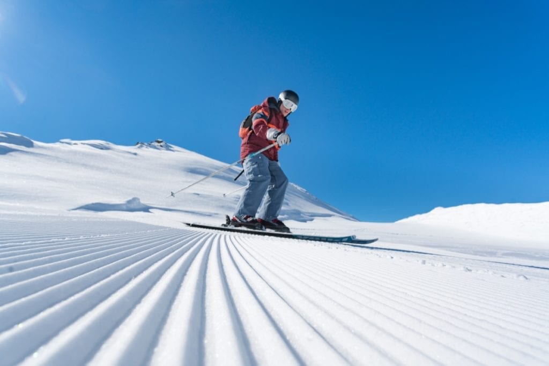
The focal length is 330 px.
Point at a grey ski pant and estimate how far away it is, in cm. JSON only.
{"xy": [261, 185], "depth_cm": 344.0}
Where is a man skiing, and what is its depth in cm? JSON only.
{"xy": [265, 164], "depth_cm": 351.2}
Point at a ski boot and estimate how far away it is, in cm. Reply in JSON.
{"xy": [274, 225], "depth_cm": 355.5}
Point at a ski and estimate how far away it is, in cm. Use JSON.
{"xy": [288, 235], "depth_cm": 311.9}
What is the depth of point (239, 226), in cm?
346.2
